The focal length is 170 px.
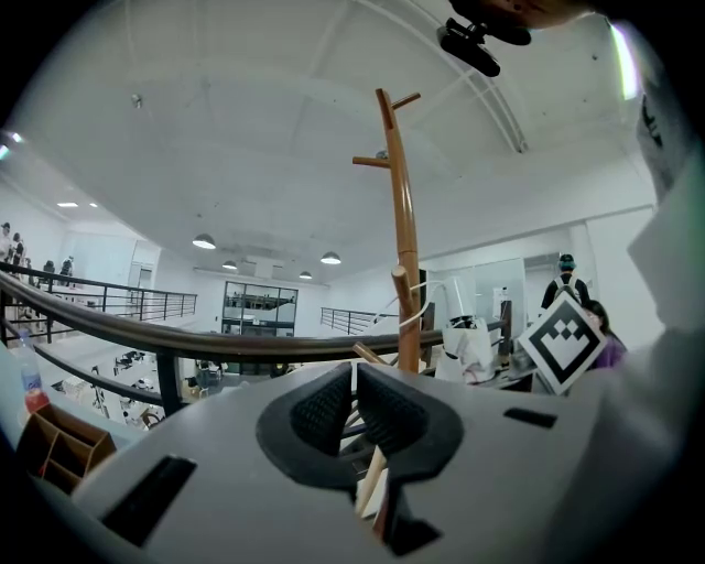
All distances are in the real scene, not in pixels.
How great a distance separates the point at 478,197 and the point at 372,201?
6.972 ft

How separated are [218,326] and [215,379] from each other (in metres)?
2.325

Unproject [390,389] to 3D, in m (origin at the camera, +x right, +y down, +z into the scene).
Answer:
(0.019, 0.053, 0.072)

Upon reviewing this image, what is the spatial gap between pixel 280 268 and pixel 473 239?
6.102 metres

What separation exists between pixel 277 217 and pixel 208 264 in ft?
13.547

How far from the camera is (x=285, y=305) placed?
643.2 cm

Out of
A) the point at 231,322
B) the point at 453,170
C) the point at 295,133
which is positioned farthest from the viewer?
the point at 231,322

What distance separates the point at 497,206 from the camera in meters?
2.089

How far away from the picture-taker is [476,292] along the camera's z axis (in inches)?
149.34

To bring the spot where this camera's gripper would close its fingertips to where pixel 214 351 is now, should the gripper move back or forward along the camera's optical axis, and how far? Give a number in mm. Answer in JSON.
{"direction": "forward", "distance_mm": 266}

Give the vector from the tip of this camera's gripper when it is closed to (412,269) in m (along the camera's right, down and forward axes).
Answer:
(0.084, -0.072, 0.133)

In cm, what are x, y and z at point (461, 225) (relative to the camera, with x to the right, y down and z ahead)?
(198.8, -102.6, 263.2)

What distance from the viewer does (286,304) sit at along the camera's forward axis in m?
6.454

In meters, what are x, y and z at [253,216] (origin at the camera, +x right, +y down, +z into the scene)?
(-2.534, -1.691, 3.801)

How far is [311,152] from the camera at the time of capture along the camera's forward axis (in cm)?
233.8

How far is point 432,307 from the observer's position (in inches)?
119.64

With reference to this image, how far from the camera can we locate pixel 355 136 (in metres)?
2.053

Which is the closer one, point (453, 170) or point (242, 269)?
point (453, 170)

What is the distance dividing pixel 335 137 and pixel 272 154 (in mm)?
1130

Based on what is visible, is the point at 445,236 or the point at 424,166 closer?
the point at 424,166

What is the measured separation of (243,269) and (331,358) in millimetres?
6630

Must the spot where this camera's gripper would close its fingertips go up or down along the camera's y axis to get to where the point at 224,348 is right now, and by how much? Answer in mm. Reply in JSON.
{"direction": "down", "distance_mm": 141}

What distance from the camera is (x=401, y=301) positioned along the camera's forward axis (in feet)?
0.681

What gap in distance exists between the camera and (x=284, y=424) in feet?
0.150

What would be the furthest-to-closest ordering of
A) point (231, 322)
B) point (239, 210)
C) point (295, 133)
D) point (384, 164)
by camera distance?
point (231, 322) > point (239, 210) > point (295, 133) > point (384, 164)

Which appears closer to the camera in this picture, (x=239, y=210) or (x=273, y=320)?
(x=239, y=210)

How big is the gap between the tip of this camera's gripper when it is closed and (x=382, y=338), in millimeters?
596
